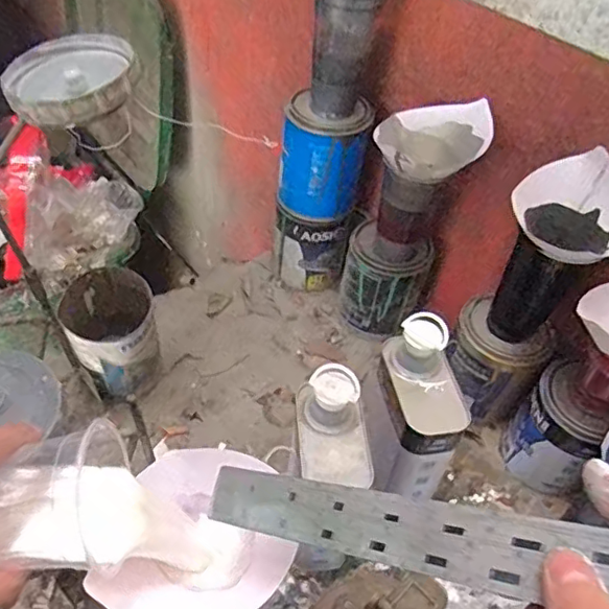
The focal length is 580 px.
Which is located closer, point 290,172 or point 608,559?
point 608,559

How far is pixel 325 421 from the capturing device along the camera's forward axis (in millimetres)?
524

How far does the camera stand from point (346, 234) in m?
0.825

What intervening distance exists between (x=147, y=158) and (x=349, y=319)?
667 millimetres

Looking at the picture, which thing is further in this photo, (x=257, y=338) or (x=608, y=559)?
(x=257, y=338)

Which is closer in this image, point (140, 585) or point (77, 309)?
point (140, 585)

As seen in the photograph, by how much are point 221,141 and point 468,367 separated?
0.647 meters

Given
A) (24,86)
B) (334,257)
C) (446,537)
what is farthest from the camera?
(334,257)

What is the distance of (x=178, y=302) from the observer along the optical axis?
846mm

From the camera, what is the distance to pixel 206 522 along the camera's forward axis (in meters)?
0.409

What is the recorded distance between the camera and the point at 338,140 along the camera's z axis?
0.727 metres

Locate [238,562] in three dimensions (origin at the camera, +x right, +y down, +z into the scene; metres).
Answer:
(-0.045, 0.177, 0.384)

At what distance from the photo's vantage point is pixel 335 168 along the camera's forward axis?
0.747 m

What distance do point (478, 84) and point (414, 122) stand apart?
0.074 meters

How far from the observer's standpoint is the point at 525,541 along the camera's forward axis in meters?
0.228

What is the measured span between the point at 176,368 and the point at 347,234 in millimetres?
297

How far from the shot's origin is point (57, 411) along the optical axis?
38.4cm

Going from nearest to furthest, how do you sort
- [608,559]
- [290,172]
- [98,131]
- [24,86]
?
[608,559]
[24,86]
[290,172]
[98,131]

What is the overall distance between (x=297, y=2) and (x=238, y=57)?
0.541 ft

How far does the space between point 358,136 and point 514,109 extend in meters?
0.181

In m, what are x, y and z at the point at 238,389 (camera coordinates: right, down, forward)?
(-0.086, 0.111, 0.753)

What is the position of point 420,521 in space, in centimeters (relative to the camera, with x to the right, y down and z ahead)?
(5.1, 9.7, 25.6)

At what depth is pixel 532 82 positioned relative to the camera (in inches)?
23.97
